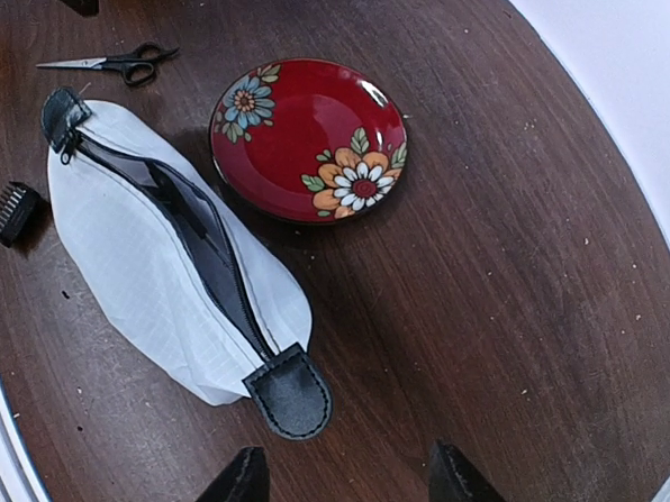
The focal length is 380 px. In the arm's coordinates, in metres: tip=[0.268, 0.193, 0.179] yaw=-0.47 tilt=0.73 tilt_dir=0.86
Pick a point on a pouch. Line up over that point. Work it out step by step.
Pouch: pixel (157, 253)
Going straight down, the gripper lands at: (320, 434)
Error right in the image ~ -0.084 m
Error up in the image ~ 0.086 m
Image right, in the arm's axes = (cos(yaw), sin(yaw)) = (cos(-0.47), sin(-0.47)) = (0.892, -0.453)
Image up, in the arm's axes = (-sin(yaw), cos(yaw)) = (0.453, 0.892)
Move = error right * image right + error up * image up = -0.084 * (0.892, -0.453) + 0.086 * (0.453, 0.892) = (-0.036, 0.115) m
Target = tip + move = (0.268, 0.193) + (-0.036, 0.115) = (0.232, 0.308) m
Length of the move = sqrt((-0.036)**2 + 0.115**2) = 0.121 m
Lined up before moving (within 0.02 m)? 0.121 >= 0.02, so no
